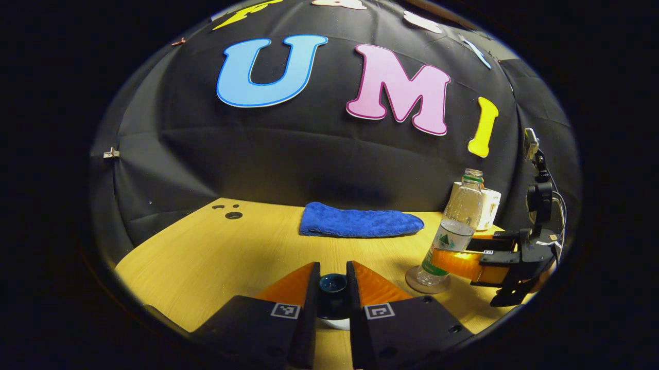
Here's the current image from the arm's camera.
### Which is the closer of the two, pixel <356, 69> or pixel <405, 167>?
Pixel <356, 69> is closest.

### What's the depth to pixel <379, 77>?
The depth is 353 millimeters.

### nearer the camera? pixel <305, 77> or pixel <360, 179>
pixel <305, 77>

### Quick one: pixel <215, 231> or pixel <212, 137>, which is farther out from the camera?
Pixel <212, 137> is the farther one.

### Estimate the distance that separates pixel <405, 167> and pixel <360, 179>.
I'd say 155 millimeters.

